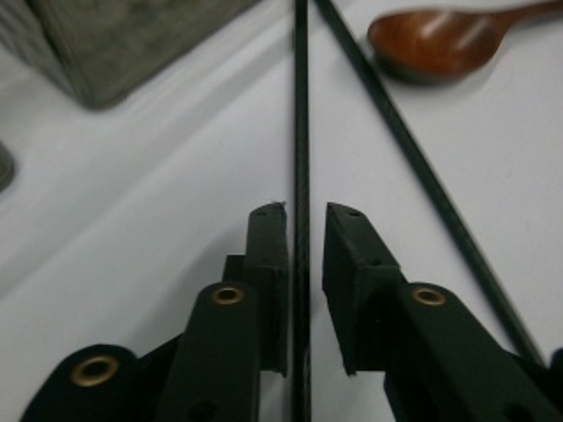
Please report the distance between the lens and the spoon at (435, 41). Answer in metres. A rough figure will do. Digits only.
0.16
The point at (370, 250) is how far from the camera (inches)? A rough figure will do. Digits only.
3
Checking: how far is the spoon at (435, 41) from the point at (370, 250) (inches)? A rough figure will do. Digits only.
5
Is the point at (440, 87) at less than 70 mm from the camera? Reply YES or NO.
NO
